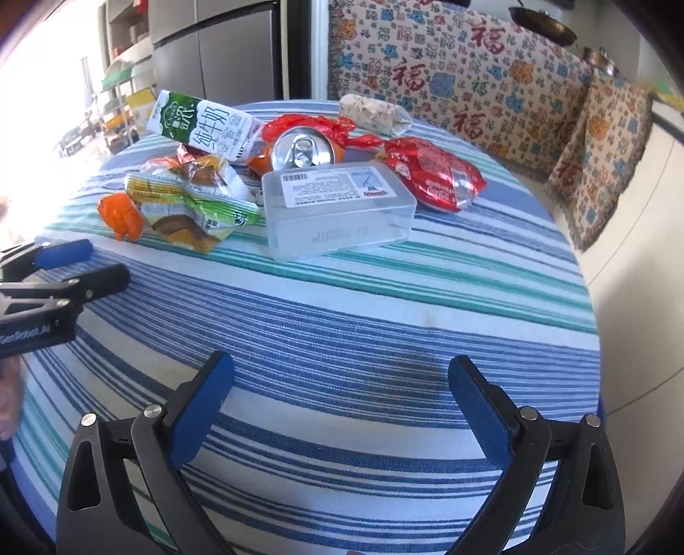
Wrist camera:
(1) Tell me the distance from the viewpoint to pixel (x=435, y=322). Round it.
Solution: Approx. 14 centimeters
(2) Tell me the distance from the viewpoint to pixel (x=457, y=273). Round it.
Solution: Approx. 16 centimeters
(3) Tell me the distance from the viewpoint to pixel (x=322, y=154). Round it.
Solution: Approx. 18 centimeters
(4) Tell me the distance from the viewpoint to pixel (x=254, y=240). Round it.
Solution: Approx. 17 centimeters
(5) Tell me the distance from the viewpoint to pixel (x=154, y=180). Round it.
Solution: Approx. 11 centimeters
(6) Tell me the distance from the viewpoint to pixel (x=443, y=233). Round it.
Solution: Approx. 18 centimeters
